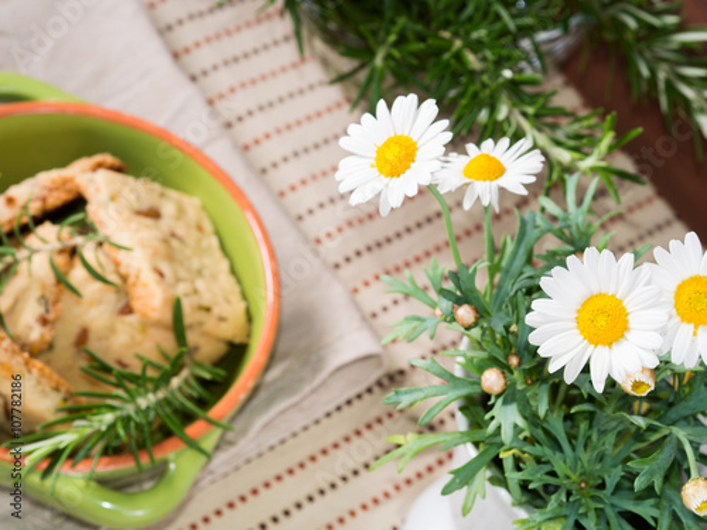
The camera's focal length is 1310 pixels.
- What distance separates the flower stem at (x=447, y=225) from the green leaf at (x=434, y=390)?
- 59 mm
- Which is closest to the camera between the white daisy at (x=598, y=317) and the cookie at (x=112, y=328)?
- The white daisy
- Find the depth of the flower stem at (x=447, y=225).
- 384 mm
- Can u tell how long the oatmeal cookie at (x=166, y=253) is
- 90 mm
- camera to the oatmeal cookie at (x=166, y=253) distance pls
- 517 mm
